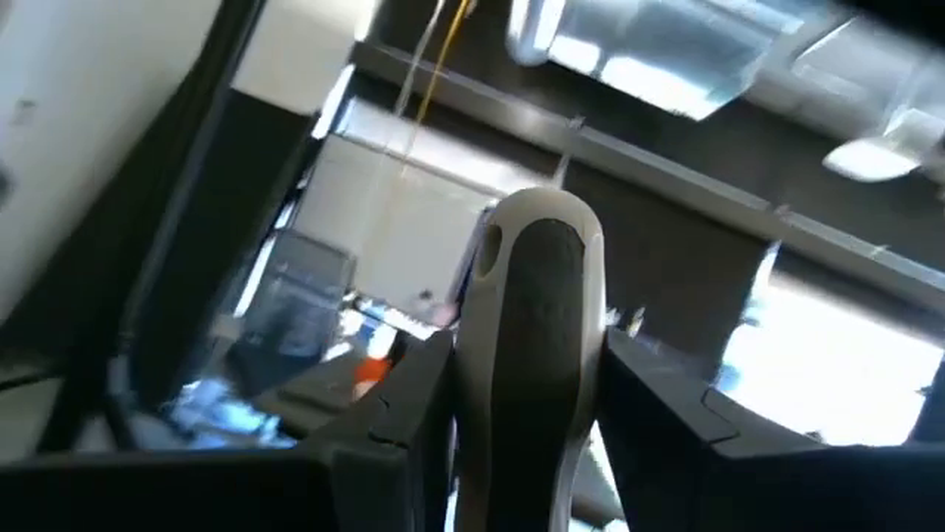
Query: Is the black-and-grey handle at a distance of less than 0.88 cm from the tips of the gripper fingers? (Y/N)
Result: N.
